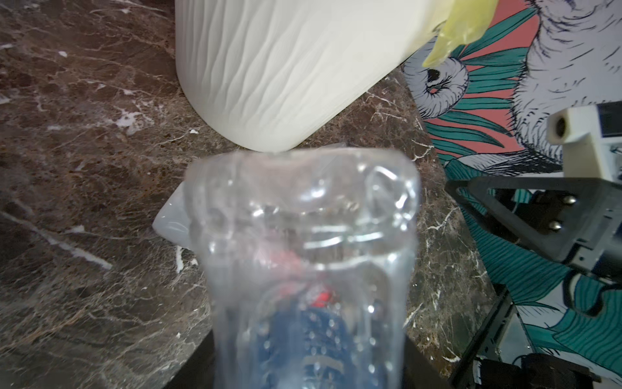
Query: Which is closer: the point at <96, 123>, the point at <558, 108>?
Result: The point at <96, 123>.
